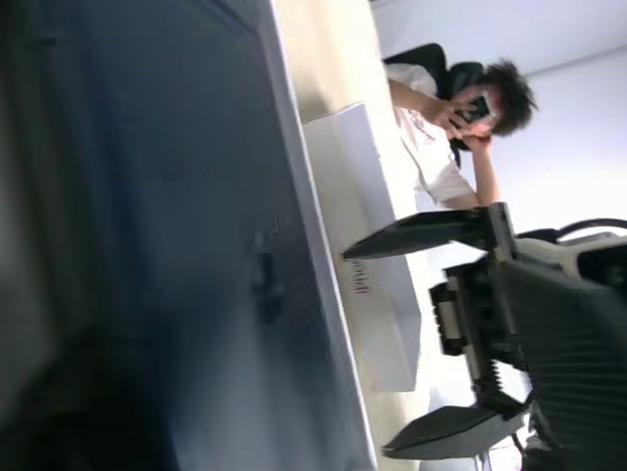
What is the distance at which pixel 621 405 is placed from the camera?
6.3cm

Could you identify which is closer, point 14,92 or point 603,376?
point 603,376

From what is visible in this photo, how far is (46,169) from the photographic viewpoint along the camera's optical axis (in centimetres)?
9.4

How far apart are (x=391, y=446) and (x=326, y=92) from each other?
251 millimetres

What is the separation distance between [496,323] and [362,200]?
0.12 meters

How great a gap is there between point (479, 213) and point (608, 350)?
14.6 cm

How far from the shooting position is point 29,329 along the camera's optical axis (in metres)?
0.09

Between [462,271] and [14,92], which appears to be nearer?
[14,92]

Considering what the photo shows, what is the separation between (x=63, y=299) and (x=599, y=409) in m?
0.10

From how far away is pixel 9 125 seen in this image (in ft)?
0.30

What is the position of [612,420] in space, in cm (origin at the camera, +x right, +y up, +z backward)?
(4.4, -2.7, -6.4)

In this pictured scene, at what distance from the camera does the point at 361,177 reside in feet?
0.96

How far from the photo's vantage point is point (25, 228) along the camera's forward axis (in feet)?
0.30

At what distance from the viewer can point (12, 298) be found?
3.58 inches

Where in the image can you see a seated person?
[443, 133]

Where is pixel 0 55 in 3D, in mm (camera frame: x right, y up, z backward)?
(-66, 38, -90)

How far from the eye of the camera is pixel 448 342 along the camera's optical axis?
221mm

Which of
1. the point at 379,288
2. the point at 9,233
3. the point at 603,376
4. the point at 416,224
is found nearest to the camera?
the point at 603,376
